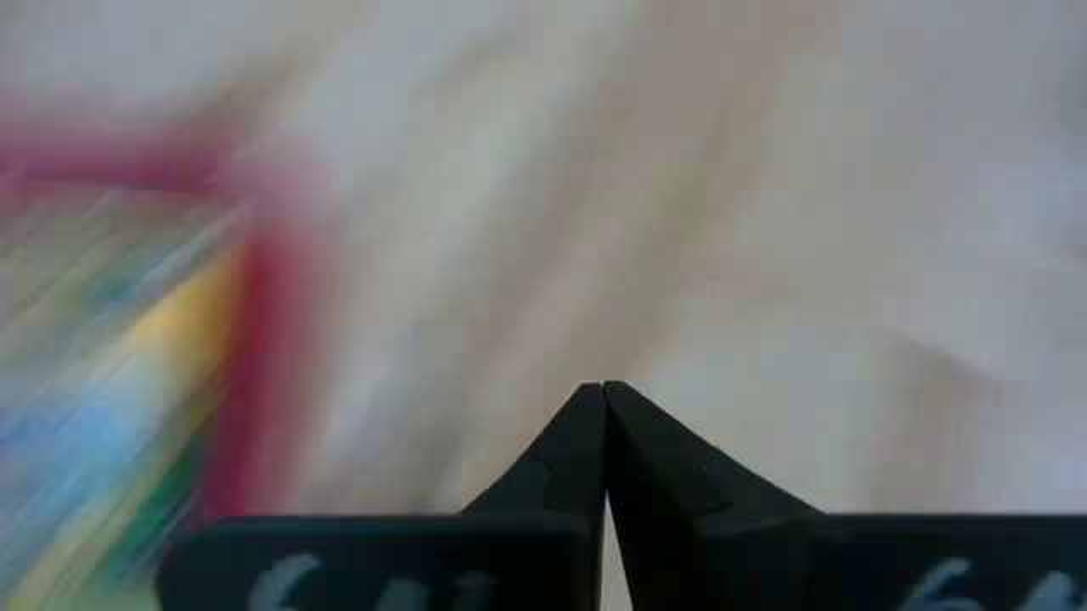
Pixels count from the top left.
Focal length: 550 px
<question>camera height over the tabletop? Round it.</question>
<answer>20 centimetres</answer>
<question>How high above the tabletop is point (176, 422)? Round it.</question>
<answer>3 centimetres</answer>
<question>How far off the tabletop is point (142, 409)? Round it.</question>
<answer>4 centimetres</answer>
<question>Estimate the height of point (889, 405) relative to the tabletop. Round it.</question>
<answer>0 centimetres</answer>
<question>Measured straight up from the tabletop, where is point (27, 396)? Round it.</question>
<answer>4 centimetres</answer>
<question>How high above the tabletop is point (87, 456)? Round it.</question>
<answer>4 centimetres</answer>
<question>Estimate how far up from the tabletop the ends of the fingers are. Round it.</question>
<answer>9 centimetres</answer>
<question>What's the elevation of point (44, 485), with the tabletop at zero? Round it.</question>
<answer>4 centimetres</answer>
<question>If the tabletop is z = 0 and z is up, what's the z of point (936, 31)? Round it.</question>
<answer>0 centimetres</answer>
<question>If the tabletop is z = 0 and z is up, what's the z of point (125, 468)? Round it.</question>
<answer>4 centimetres</answer>
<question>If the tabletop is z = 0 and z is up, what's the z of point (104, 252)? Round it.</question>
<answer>4 centimetres</answer>
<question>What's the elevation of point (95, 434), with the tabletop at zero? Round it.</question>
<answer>4 centimetres</answer>
